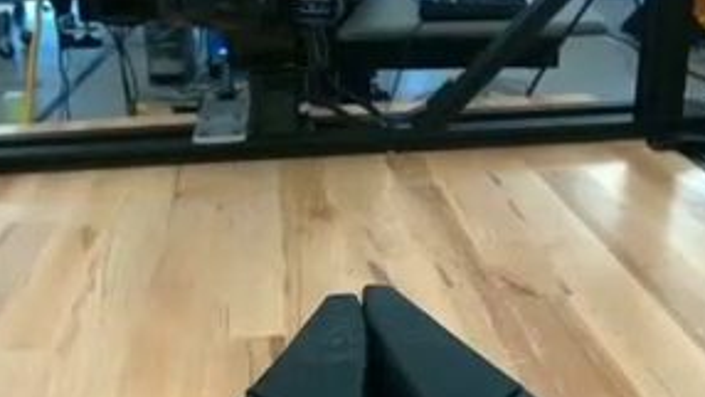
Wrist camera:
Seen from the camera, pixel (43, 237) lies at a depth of 602 mm.
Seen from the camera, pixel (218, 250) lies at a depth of 578 mm.
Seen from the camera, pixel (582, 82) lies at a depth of 1055 mm.
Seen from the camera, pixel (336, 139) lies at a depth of 774 mm.
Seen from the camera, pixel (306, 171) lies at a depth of 731 mm.
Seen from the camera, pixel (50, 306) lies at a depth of 502 mm.
